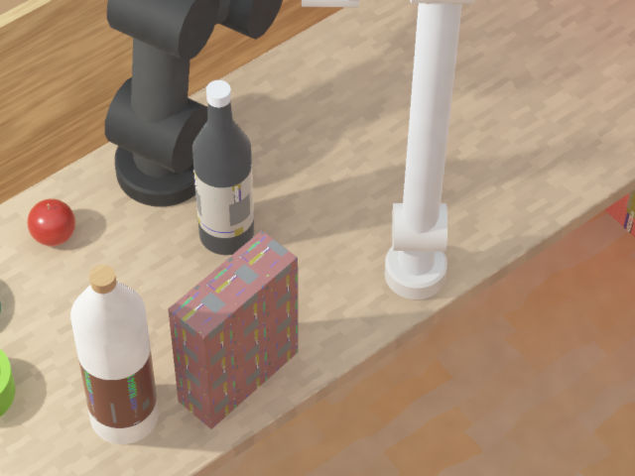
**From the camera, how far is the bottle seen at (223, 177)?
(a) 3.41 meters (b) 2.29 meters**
b

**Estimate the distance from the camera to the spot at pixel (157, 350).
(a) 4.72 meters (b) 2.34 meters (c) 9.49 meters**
b

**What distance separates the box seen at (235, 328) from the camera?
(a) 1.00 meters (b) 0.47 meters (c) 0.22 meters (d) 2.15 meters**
d

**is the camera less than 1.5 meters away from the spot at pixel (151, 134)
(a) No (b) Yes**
a

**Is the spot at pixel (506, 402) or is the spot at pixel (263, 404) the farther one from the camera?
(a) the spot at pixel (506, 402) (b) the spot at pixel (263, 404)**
a

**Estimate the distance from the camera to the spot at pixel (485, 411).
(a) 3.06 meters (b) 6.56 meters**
a

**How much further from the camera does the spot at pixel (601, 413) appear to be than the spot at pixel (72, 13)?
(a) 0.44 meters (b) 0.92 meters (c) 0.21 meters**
a

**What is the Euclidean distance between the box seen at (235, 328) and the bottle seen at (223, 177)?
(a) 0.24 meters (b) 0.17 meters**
a

